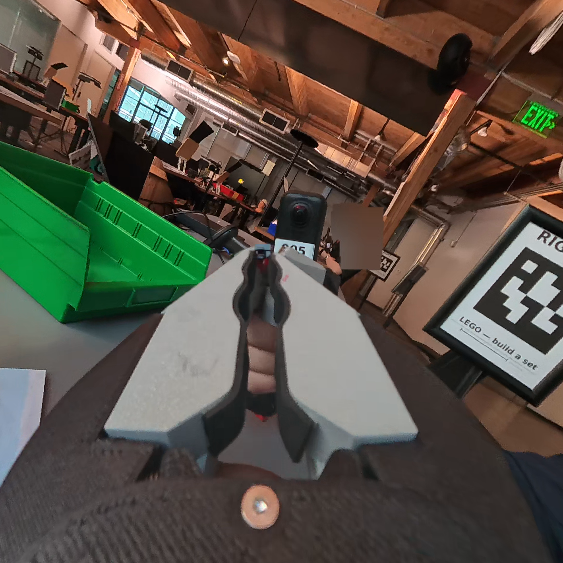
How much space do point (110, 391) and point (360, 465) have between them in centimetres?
5.5

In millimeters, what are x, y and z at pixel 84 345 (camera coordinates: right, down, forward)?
(-188, 61, 290)

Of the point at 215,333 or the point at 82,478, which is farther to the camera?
the point at 215,333

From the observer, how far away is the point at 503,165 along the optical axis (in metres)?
4.854

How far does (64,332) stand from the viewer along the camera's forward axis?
0.291m

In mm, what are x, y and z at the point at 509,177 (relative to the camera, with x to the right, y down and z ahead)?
(3505, -1602, 5218)

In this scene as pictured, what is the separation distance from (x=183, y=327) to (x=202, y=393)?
23mm

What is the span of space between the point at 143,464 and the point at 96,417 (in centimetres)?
1.6

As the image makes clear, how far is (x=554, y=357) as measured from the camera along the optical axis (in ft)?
2.127

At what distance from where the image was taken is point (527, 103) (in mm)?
3321

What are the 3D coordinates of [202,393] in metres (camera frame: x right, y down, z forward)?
(-0.018, 0.025, 0.071)

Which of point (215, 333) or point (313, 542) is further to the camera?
point (215, 333)

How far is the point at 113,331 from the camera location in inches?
13.11

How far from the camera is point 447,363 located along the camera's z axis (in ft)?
3.635

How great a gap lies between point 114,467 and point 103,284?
291mm

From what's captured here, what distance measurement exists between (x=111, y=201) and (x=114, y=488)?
1.834ft

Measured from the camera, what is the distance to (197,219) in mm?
961

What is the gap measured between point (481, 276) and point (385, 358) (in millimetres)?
701

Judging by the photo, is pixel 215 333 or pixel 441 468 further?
pixel 215 333

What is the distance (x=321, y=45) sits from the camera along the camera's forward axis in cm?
358.4

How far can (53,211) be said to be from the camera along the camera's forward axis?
0.284 meters
